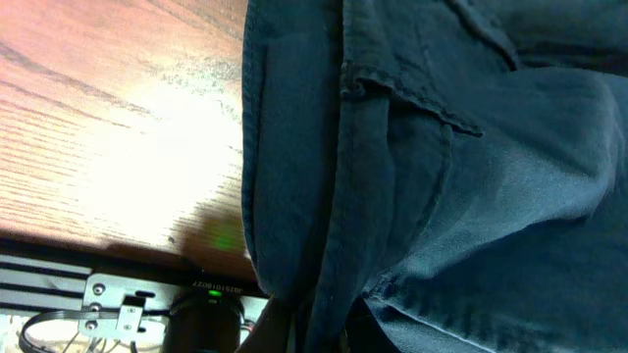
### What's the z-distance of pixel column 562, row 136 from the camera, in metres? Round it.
About 0.22 metres from the camera.

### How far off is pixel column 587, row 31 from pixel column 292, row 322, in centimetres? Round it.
My estimate is 35 centimetres.

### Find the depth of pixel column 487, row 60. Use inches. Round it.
Roughly 10 inches from the viewpoint.

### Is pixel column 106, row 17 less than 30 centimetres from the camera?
yes

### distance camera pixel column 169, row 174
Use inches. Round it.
I'd estimate 10 inches.

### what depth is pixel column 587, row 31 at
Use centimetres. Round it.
Around 27 centimetres.

